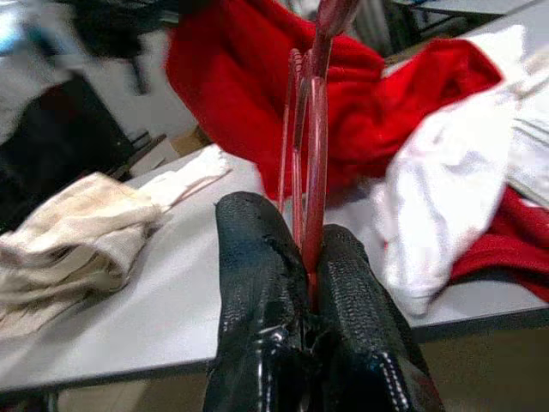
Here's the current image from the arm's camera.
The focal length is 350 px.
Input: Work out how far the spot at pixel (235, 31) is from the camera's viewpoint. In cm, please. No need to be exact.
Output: 27cm.
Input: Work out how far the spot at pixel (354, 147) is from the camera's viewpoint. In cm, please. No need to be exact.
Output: 32cm.
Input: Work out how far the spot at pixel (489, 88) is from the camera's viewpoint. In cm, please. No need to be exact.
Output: 32cm.
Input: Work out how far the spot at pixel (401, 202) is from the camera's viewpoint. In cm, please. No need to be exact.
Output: 25cm.
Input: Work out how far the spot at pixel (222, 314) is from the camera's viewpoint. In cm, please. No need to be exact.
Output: 6cm.
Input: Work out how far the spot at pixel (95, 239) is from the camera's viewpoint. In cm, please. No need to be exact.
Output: 47cm.
